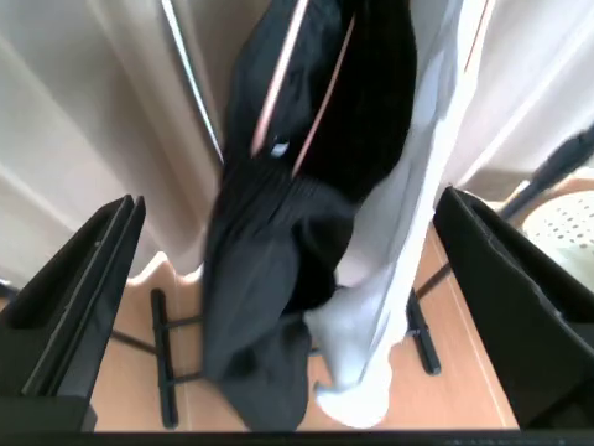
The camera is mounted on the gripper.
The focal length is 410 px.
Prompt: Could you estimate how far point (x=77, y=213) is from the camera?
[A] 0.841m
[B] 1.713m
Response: A

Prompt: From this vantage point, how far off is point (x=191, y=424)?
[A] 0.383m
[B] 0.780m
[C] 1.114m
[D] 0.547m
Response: C

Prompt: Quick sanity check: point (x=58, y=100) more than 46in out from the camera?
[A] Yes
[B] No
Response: B

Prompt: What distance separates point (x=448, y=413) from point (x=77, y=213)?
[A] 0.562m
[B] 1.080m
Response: B

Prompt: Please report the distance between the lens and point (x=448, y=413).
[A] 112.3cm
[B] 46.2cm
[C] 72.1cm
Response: A

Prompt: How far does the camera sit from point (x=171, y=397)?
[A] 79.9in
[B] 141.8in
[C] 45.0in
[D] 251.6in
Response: C

